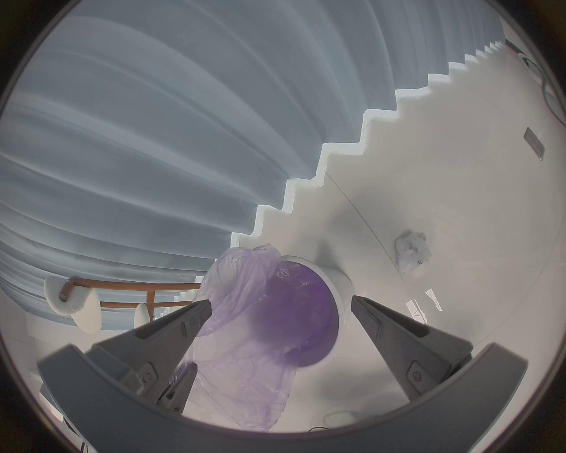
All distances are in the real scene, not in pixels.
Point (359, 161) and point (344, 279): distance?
about 37.4 cm
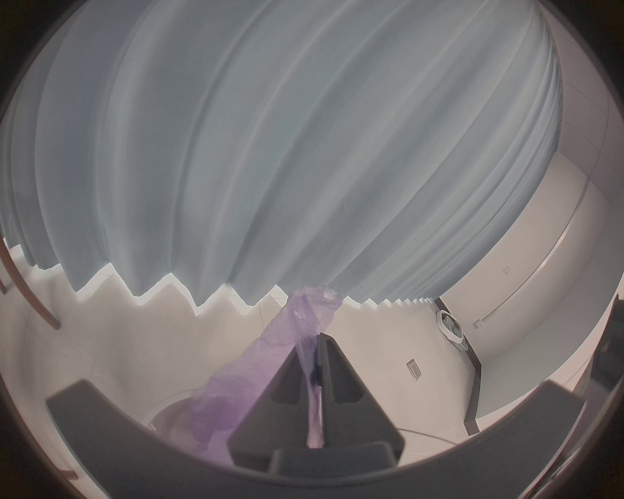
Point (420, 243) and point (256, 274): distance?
about 65.4 cm
